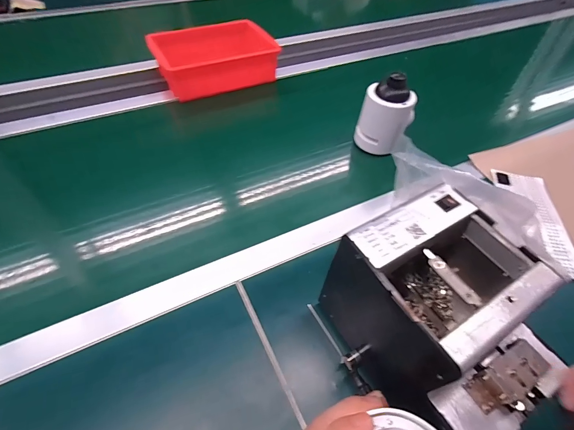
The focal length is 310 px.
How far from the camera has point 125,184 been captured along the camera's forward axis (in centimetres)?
101.7

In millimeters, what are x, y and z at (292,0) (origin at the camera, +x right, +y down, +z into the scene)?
(24, -901, 1317)

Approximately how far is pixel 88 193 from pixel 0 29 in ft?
2.007

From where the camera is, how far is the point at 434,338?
210 mm

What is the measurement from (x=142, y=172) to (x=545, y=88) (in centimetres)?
176.4

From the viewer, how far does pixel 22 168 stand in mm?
762

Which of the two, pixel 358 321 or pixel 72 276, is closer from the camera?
pixel 358 321

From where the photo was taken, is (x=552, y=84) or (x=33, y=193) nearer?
(x=33, y=193)

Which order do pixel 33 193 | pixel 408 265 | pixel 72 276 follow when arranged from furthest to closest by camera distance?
pixel 72 276
pixel 33 193
pixel 408 265

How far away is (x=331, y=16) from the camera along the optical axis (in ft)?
4.486

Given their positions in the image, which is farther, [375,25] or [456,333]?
[375,25]

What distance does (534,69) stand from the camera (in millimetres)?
1423

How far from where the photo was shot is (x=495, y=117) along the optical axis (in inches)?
67.85

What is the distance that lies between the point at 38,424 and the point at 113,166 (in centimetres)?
81.8

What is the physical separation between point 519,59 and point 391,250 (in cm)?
174.6

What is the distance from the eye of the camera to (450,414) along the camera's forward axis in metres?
0.239

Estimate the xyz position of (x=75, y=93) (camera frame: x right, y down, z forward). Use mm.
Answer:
(-561, -323, 834)

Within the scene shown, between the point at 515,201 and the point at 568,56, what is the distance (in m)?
1.529

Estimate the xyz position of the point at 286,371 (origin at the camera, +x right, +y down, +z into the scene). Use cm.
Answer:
(0.0, 16.3, 32.7)

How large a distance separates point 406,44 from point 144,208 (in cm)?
98.2

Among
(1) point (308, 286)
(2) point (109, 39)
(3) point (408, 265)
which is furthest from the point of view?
(2) point (109, 39)

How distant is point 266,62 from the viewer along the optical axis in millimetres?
661

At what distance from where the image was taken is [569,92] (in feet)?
4.492
